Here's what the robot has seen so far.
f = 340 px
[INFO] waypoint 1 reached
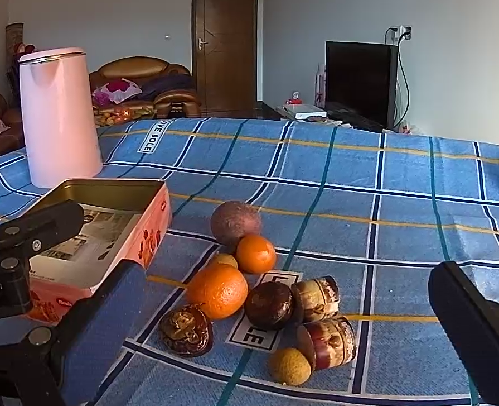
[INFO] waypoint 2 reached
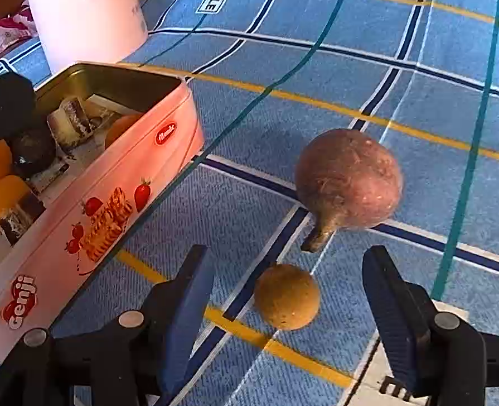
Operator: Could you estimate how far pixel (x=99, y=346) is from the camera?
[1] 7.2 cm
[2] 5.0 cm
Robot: 1
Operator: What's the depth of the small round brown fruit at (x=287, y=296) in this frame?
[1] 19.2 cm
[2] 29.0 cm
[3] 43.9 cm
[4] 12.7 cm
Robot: 4
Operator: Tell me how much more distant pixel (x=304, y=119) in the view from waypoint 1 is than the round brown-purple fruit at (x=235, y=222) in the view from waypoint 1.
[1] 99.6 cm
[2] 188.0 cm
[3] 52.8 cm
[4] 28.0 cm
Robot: 2
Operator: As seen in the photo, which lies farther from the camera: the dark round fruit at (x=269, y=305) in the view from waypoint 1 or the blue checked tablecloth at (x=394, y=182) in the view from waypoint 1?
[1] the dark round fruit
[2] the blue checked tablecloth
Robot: 2
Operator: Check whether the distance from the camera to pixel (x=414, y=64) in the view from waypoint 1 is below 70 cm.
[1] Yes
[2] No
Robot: 2
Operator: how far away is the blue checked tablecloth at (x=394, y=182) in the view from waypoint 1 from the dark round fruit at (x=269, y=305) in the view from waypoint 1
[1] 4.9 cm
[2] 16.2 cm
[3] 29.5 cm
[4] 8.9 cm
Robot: 3
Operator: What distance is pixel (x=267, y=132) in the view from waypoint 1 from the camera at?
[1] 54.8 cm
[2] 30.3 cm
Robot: 1
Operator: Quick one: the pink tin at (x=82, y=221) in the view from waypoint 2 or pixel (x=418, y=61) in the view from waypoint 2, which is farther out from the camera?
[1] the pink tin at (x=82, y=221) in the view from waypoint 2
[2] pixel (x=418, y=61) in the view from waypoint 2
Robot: 2
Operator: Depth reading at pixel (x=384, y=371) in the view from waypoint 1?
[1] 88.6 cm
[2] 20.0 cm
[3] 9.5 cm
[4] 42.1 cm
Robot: 2
